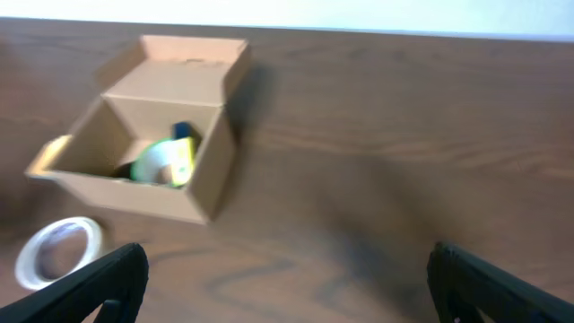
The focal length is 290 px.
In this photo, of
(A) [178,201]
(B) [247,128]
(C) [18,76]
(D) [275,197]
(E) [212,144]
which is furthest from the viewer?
(C) [18,76]

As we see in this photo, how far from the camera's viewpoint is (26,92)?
1.952 feet

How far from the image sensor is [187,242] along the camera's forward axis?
39.3 cm

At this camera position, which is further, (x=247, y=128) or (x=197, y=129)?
(x=247, y=128)

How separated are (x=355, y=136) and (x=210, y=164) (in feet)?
0.796

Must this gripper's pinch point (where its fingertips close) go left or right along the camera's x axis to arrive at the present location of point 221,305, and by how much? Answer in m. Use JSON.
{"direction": "left", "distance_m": 0.074}

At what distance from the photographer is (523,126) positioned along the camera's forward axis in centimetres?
47.7

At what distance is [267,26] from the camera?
68.9 centimetres

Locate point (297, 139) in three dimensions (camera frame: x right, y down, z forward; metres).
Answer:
(0.022, -0.035, 0.486)

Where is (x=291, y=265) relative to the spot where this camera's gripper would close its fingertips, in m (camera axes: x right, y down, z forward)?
(0.010, 0.098, 0.275)

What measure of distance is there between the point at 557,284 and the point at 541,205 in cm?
10.7

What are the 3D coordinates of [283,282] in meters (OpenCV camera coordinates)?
(-0.001, 0.150, 0.358)

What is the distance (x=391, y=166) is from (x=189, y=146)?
0.300 m

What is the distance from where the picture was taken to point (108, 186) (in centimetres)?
34.8

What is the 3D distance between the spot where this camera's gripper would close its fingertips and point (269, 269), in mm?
292

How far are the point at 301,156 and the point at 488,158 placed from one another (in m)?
0.287

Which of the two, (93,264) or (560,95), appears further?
(560,95)

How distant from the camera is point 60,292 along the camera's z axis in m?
0.063

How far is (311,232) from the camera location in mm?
392

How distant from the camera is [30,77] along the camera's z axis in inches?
24.58

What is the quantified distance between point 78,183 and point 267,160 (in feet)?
0.837

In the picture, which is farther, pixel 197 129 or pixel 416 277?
pixel 197 129

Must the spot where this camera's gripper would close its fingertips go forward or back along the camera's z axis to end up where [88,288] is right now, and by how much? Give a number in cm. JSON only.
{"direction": "back", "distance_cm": 2.6}

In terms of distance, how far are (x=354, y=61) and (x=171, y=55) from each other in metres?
0.353

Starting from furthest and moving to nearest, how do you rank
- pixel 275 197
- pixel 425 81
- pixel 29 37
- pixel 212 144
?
pixel 29 37 → pixel 425 81 → pixel 275 197 → pixel 212 144

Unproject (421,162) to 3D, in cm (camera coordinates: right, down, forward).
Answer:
(21.2, 0.4, 44.6)

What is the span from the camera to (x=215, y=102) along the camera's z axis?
1.323 feet
